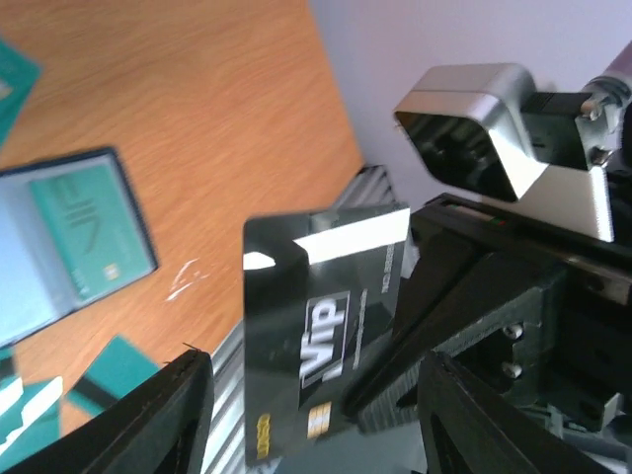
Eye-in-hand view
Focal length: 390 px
how far left or right do the fingers have to go to be in line with the teal card near [84, 207]
Left 16.4cm
Lateral shift needed to align the end effector with the card holder near [75, 242]?
Left 16.7cm
How far forward is the card holder near [75, 242], measured from the fingertips along where the gripper points?
16.1cm
How far does the hand have to reach forward to get level with the teal card near [84, 207]?
17.7cm
